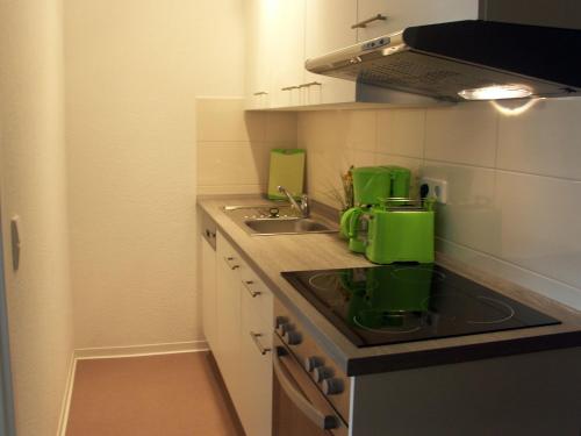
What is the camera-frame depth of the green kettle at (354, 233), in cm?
206.8
